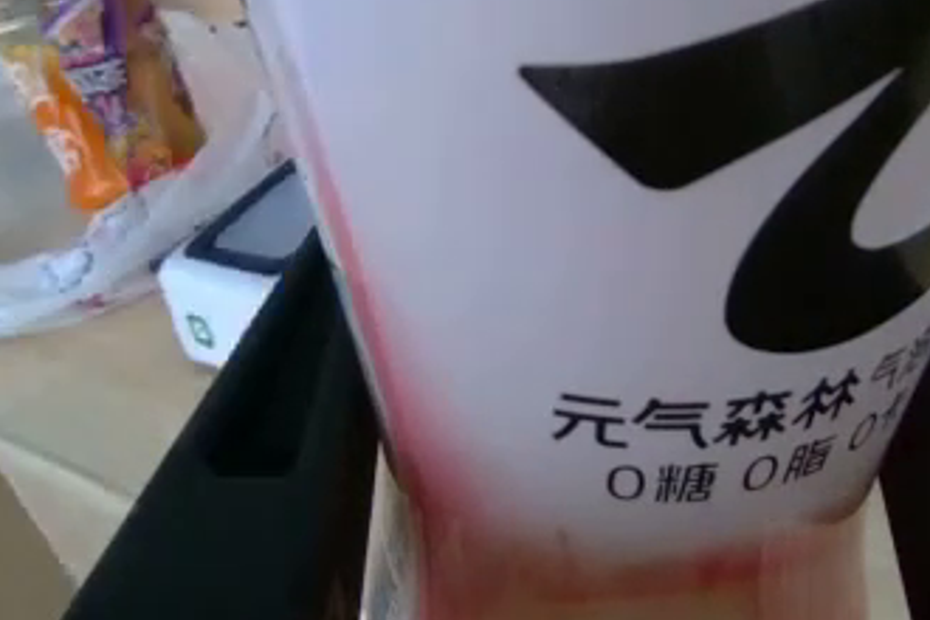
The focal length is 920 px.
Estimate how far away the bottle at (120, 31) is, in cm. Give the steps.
True size ≈ 6.1 cm
Endpoints: (61, 59), (155, 15)
Apparent size = sqrt((155 - 61)^2 + (59 - 15)^2) = 104 px
Depth = focal length * true size / apparent size = 920 * 6.1 / 104 = 54.0 cm
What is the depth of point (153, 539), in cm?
7.3
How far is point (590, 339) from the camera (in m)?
0.067
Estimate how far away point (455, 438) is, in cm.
7.9
